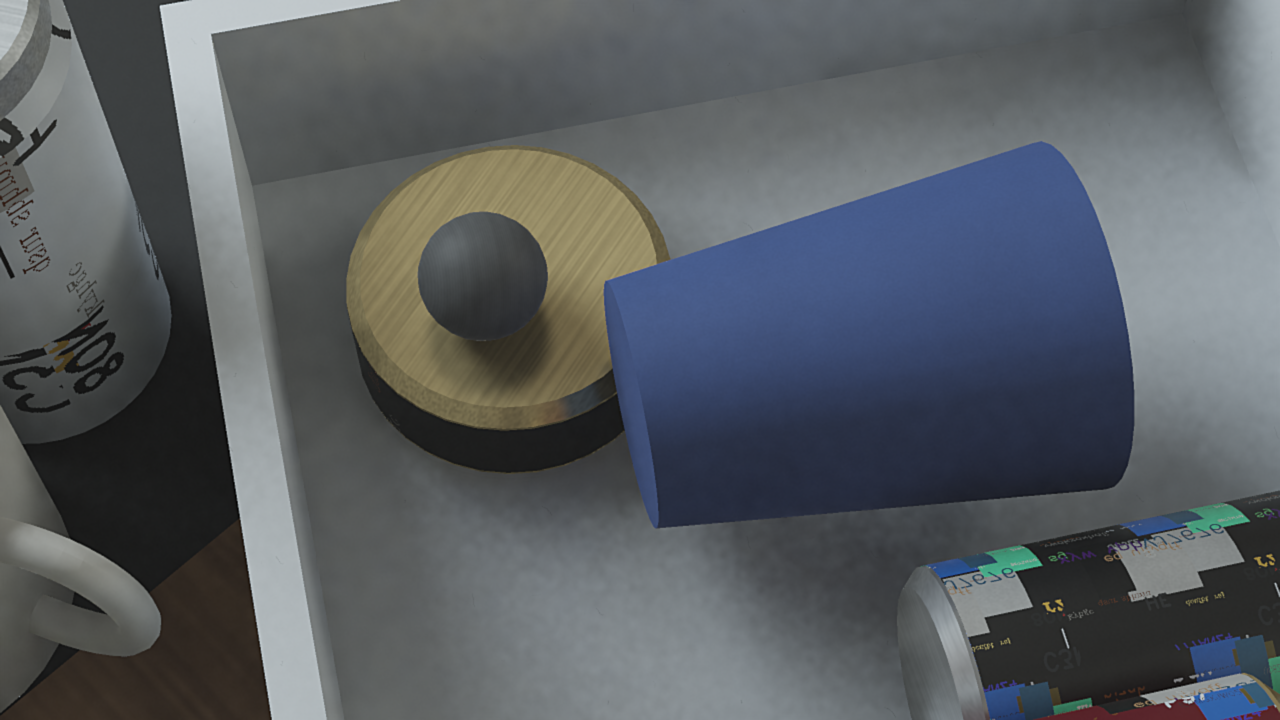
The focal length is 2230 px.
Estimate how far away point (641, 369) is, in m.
0.507
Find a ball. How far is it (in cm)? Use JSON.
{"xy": [482, 276], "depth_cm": 54.2}
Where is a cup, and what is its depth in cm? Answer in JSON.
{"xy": [882, 353], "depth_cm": 50.5}
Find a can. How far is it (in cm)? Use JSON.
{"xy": [525, 373], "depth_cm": 56.4}
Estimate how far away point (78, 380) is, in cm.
57.0
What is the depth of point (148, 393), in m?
0.604
